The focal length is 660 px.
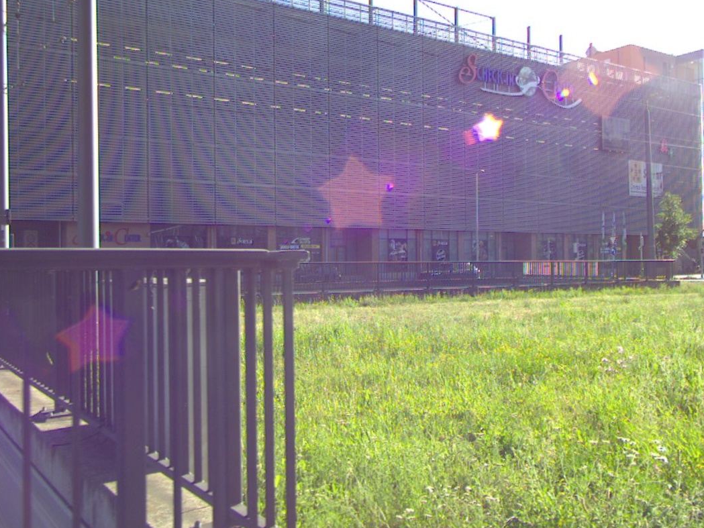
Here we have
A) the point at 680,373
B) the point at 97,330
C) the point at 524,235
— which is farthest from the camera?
the point at 524,235

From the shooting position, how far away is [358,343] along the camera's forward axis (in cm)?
1028

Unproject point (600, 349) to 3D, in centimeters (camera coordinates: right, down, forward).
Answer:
(338, 112, 975)

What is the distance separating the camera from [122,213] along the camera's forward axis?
4454cm

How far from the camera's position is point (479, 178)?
67528mm

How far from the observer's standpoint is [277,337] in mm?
10266

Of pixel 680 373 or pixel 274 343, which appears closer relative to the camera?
pixel 680 373

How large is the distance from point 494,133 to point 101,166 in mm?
40586

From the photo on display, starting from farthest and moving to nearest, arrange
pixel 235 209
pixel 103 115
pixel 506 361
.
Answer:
pixel 235 209, pixel 103 115, pixel 506 361

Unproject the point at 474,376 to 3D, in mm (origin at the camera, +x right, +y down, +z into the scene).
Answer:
(1291, 1166, 7444)

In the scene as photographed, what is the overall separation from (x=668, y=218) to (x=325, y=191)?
1462 inches

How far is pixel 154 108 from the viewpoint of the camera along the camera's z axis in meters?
46.0

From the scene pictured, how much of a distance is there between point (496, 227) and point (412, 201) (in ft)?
39.6

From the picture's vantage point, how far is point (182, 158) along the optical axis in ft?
156

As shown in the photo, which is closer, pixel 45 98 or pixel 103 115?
pixel 45 98

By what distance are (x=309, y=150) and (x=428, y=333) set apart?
4504 cm

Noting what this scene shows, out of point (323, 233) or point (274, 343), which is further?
point (323, 233)

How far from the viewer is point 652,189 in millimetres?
85696

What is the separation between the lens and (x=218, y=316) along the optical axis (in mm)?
2264

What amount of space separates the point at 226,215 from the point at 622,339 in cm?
4199

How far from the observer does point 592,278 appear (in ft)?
107

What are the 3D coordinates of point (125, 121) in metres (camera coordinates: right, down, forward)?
(-15.97, -9.69, 44.74)

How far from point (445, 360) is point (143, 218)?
41210 mm
